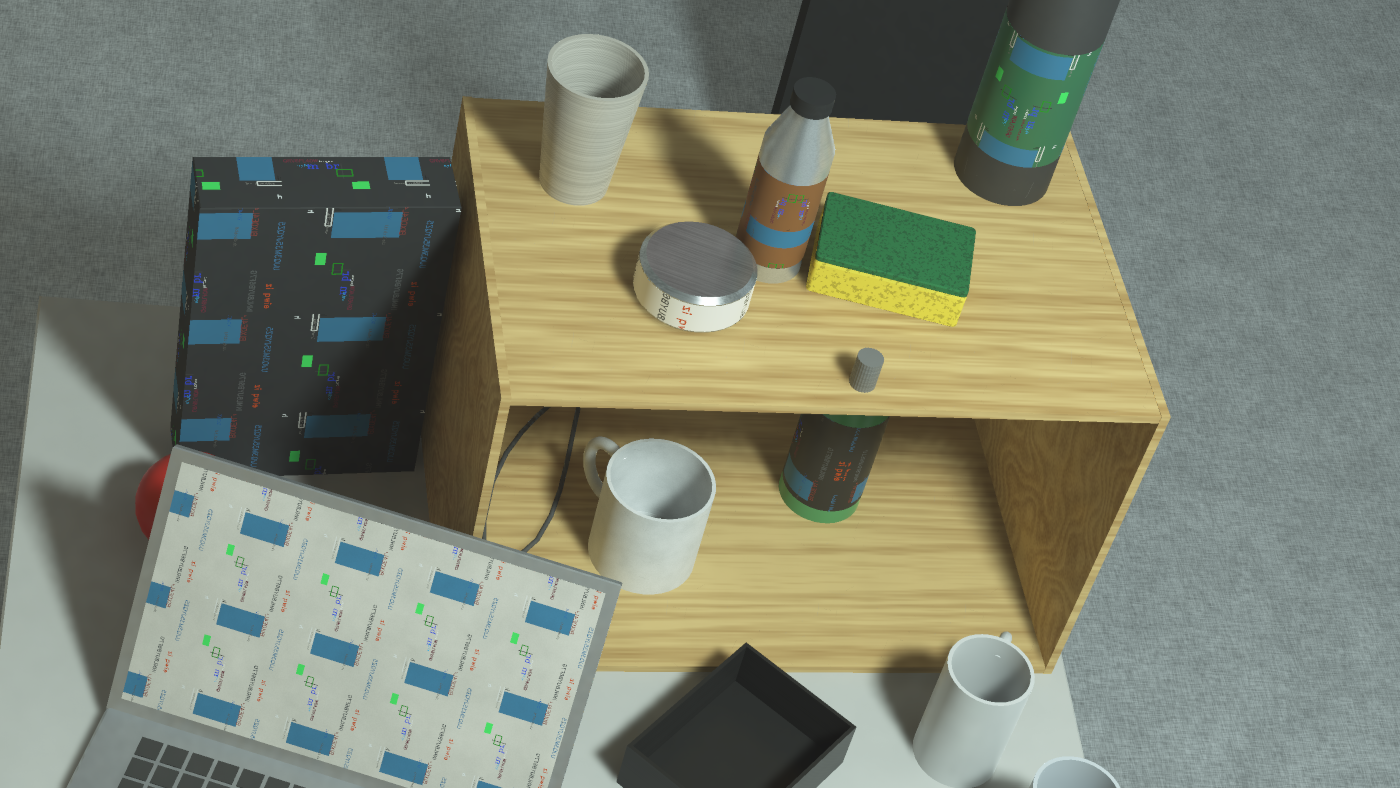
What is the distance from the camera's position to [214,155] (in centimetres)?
337.4

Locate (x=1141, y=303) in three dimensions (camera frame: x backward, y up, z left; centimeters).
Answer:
(-352.3, 11.8, -57.3)

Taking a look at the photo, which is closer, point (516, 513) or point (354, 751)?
point (354, 751)

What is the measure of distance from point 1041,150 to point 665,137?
28.4 cm

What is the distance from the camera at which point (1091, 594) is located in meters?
3.15

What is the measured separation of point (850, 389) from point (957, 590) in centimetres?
34.7

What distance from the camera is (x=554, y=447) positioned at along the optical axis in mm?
2218

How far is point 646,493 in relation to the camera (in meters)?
2.17

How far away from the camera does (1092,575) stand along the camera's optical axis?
207.5 cm

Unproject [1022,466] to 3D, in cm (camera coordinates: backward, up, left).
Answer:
(-221.9, -5.9, -26.4)

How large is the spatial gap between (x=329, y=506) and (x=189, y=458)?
0.342 ft

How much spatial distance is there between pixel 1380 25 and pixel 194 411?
8.222ft

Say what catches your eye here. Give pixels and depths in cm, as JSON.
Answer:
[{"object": "can", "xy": [694, 277], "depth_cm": 190.2}, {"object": "bottle", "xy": [789, 182], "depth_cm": 189.6}]

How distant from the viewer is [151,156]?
10.993ft

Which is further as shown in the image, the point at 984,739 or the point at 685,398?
the point at 984,739

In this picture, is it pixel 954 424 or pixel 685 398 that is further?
pixel 954 424

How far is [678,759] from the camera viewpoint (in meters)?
2.03

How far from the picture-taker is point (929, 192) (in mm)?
2071
